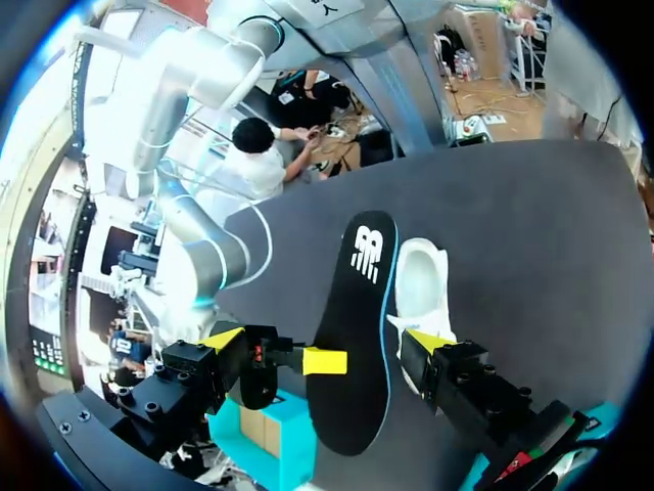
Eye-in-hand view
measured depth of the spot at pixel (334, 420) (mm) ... 164
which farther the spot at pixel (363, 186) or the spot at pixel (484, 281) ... spot at pixel (363, 186)
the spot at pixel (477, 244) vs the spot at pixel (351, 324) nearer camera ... spot at pixel (351, 324)
